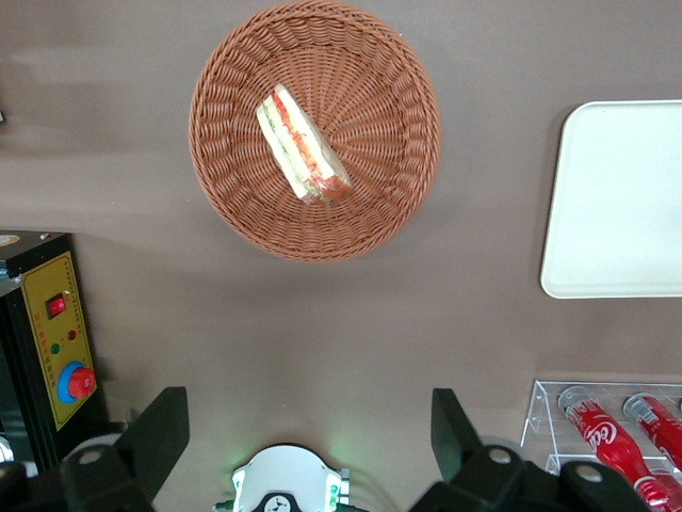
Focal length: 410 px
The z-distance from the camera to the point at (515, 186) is 54.9 centimetres.
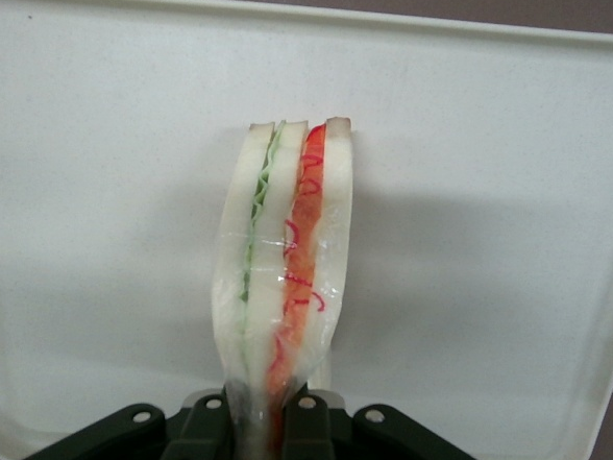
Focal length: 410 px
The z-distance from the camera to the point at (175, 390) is 24.1 centimetres.
